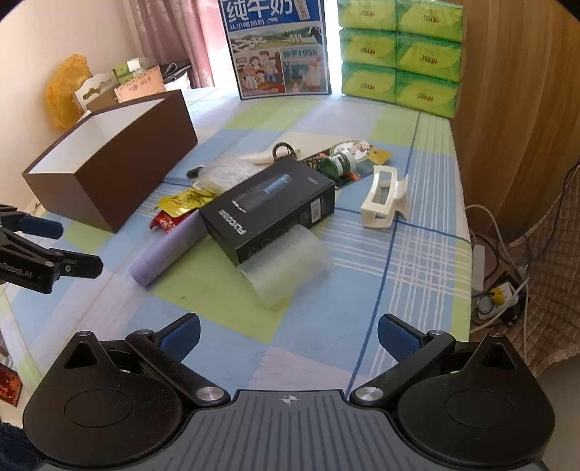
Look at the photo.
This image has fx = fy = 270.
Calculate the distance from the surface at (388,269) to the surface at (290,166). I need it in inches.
6.3in
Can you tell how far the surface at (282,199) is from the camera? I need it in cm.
27.1cm
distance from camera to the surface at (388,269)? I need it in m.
0.256m
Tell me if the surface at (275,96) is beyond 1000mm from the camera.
nope
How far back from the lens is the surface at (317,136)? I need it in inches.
17.0in
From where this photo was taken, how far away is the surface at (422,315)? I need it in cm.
22.0cm
